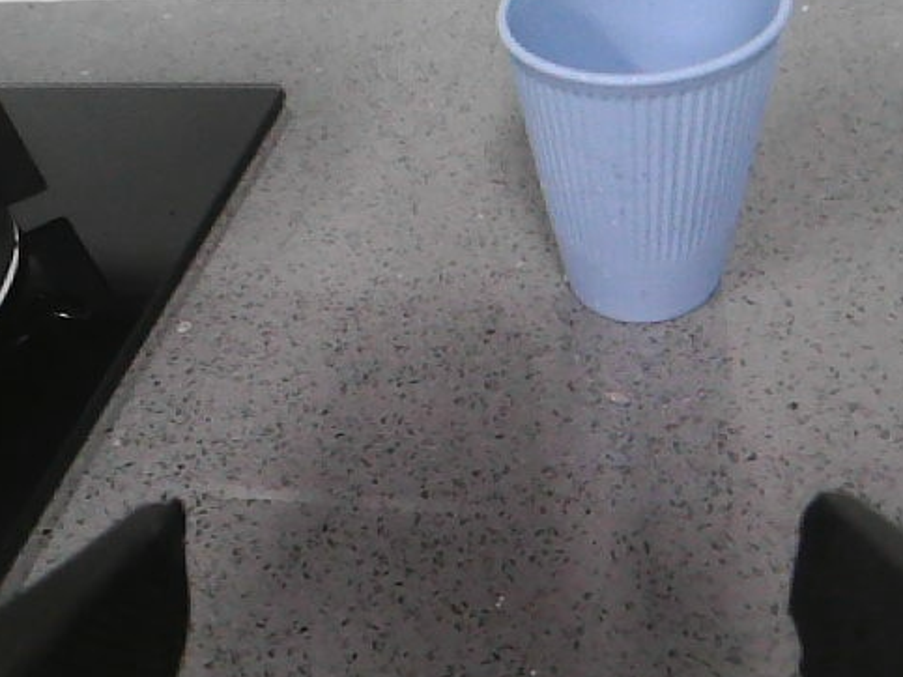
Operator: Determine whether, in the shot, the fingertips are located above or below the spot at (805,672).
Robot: above
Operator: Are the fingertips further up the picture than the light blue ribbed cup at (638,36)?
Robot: no
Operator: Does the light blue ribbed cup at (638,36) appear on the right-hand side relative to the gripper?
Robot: yes
